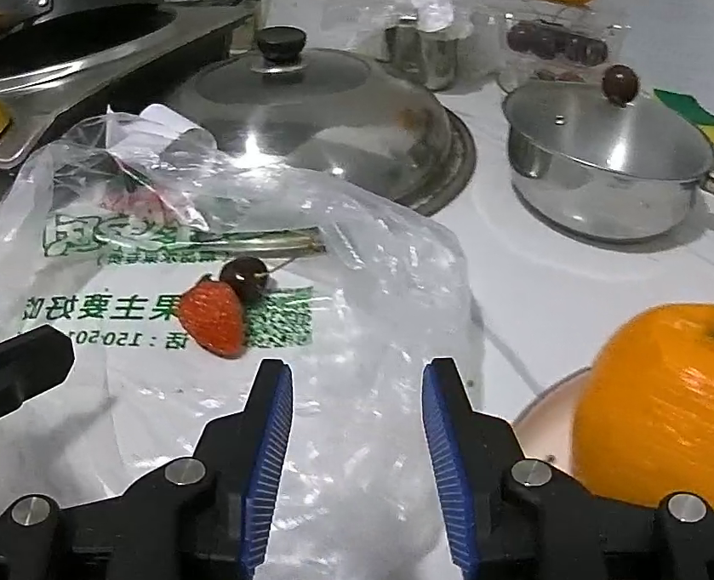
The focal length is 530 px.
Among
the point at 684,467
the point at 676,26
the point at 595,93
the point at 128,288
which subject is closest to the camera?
the point at 684,467

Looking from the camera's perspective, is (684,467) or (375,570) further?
(375,570)

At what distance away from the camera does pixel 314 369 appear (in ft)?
0.857

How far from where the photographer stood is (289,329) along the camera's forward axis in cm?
28.5

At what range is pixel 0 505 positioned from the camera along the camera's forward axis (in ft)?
0.622

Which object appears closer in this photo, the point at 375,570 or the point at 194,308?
the point at 375,570

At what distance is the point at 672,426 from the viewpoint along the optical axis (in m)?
0.136

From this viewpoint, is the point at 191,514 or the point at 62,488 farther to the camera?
the point at 62,488

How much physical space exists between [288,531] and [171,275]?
187mm

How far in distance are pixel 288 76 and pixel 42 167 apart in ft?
0.677

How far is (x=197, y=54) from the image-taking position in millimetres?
513

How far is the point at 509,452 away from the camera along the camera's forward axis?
89mm

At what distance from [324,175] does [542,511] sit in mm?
235

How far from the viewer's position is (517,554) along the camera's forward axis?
69mm

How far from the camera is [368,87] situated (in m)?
0.390

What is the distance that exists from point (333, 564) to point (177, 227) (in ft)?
0.759

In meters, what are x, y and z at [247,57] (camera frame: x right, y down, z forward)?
(-0.098, -0.204, 0.423)

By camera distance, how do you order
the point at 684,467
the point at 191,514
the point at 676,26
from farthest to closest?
the point at 676,26 > the point at 684,467 > the point at 191,514

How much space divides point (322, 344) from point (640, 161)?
0.873 feet

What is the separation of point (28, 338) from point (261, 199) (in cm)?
17.7

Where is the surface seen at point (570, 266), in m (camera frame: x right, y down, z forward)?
(0.139, -0.013, 0.321)

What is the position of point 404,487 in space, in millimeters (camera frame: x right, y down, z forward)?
(18, 74, 186)

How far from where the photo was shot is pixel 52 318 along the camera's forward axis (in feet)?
0.942
